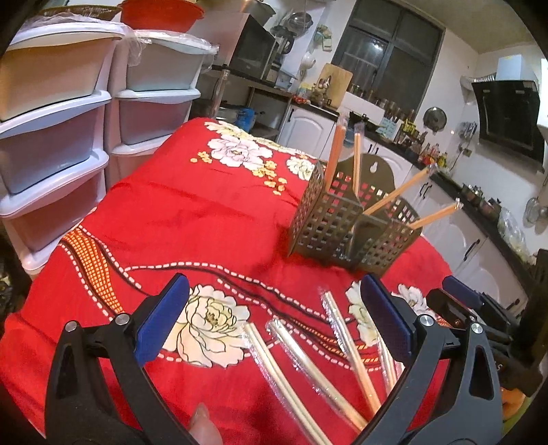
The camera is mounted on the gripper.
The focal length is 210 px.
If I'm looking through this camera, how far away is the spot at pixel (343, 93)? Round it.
192 cm
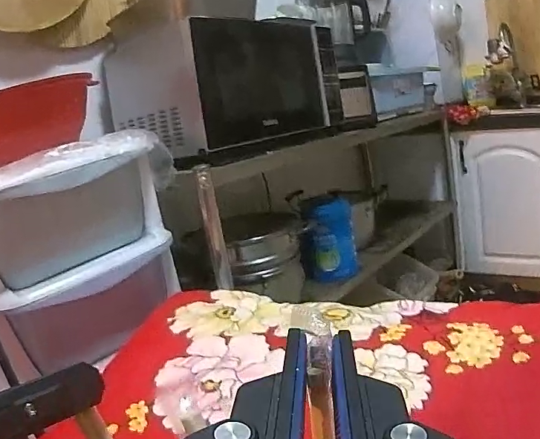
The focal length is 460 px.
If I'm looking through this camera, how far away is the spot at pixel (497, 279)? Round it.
166 cm
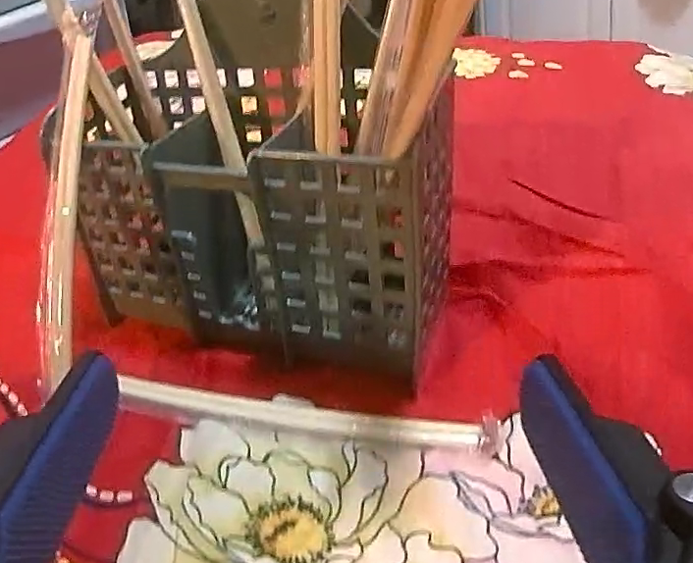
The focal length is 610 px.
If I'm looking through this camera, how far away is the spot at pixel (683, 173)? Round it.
36 cm
